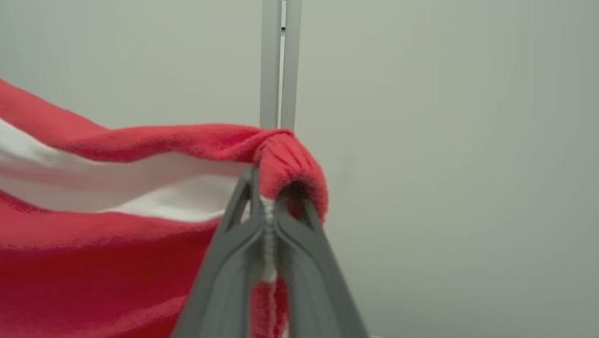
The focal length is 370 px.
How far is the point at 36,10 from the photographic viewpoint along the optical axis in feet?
2.729

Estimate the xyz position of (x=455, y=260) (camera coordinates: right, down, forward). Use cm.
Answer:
(29.8, 17.5, 75.7)

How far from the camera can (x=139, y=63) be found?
0.808m

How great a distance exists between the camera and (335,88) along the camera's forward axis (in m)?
0.726

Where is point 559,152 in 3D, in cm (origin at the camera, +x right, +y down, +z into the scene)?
(43.6, -2.9, 66.4)

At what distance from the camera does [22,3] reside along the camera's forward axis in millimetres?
835

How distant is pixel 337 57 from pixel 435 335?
0.600 meters

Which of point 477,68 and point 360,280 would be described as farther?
point 360,280

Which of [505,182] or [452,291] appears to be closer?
[505,182]

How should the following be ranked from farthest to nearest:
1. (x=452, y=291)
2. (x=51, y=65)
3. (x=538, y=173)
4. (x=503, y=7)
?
(x=51, y=65)
(x=452, y=291)
(x=538, y=173)
(x=503, y=7)

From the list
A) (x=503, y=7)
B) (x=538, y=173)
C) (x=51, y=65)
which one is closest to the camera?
(x=503, y=7)

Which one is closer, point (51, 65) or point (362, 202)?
point (362, 202)

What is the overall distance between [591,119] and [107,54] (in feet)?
3.183

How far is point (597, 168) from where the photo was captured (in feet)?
2.153

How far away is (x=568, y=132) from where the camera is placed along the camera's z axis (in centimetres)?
65.2

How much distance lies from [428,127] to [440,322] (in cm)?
40.3

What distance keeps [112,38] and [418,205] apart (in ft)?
2.520

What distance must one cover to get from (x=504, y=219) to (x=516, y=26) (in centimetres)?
33.6

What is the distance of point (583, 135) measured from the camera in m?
0.648

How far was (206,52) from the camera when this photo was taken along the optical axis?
76.2 cm

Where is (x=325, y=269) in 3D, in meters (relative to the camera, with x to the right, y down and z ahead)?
(0.005, 0.019, 0.073)

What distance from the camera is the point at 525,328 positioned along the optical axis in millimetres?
758

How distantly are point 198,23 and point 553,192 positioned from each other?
0.741 m
